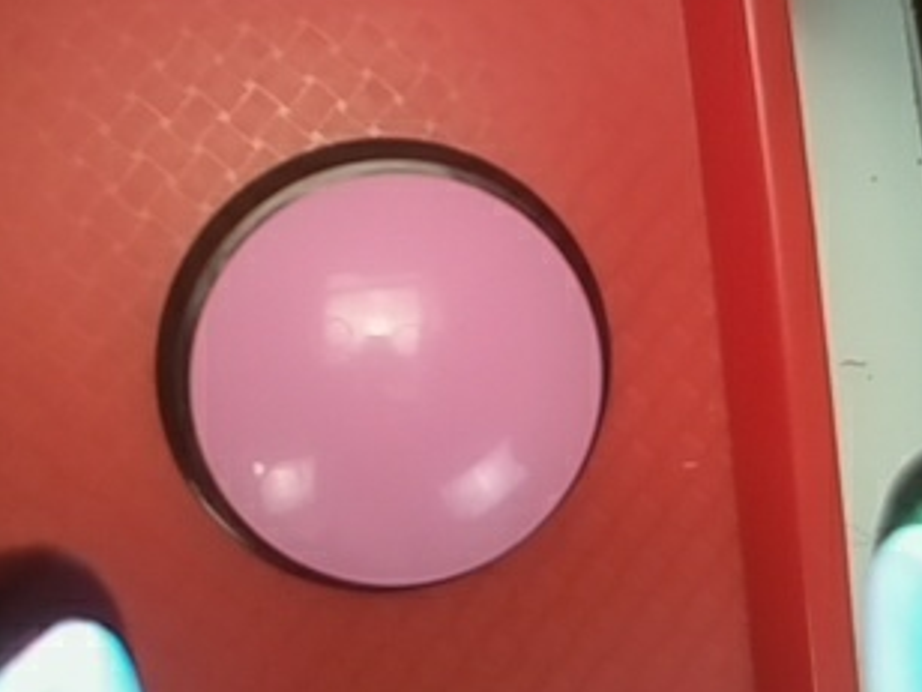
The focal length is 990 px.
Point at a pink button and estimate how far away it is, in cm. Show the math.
Pixel: (393, 378)
Endpoints: (160, 365), (609, 365)
Apparent span = 609 - 160 = 449 px
Actual span ≈ 8.1 cm
Depth = focal length · actual span / apparent span = 990 · 8.1 / 449 = 17.9 cm
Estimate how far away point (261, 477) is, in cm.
16.8
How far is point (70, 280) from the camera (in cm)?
19.7
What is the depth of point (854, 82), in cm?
24.2
